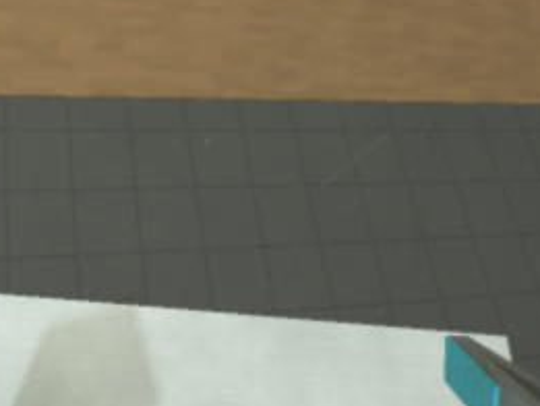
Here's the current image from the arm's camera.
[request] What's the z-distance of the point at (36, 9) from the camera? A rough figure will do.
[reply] 99 centimetres.
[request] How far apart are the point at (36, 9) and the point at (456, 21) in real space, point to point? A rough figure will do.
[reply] 82 centimetres.
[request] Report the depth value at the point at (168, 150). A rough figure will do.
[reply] 31 centimetres.
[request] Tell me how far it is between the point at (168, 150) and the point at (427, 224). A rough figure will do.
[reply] 13 centimetres.
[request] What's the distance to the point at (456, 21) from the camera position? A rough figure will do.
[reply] 137 centimetres.
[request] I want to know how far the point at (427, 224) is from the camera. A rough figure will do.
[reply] 35 centimetres.
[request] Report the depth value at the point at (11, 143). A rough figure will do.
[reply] 28 centimetres.
